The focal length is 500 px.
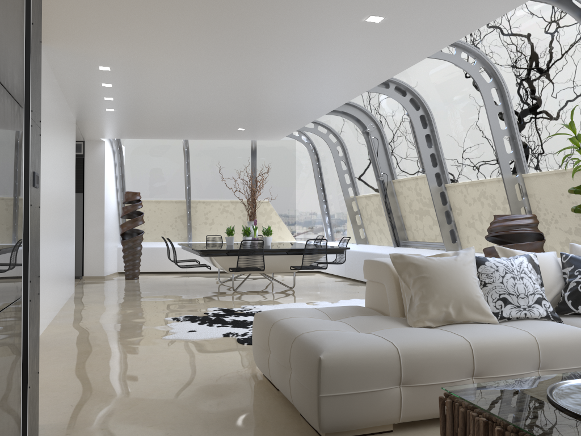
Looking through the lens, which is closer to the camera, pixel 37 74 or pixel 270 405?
pixel 37 74

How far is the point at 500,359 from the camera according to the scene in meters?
2.84

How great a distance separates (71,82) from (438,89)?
484 centimetres

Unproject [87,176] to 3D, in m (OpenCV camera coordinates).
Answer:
(-4.29, -0.88, 10.60)

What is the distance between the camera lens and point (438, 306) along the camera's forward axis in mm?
3184

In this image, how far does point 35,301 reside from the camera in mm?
2387

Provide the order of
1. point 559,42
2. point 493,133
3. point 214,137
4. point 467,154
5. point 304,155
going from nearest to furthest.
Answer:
point 559,42 < point 493,133 < point 467,154 < point 214,137 < point 304,155

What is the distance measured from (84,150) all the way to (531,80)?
28.3 feet

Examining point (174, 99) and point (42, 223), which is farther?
point (174, 99)

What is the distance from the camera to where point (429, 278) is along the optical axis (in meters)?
3.27

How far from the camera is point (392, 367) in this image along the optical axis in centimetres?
263

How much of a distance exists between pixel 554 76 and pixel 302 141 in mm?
6494

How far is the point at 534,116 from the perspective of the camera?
226 inches

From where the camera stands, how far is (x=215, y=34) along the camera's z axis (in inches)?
186

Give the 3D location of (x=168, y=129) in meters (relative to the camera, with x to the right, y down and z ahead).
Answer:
(-2.27, -1.64, 9.36)

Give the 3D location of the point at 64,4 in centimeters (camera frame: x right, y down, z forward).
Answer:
(-183, -173, 408)

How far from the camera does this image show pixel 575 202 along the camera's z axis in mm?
5490

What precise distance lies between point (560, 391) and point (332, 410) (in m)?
1.04

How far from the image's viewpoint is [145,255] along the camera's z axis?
11.6m

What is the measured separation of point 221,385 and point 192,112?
535 cm

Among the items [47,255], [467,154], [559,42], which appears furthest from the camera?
[467,154]

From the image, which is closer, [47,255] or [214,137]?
[47,255]

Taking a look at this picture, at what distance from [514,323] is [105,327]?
4151 millimetres
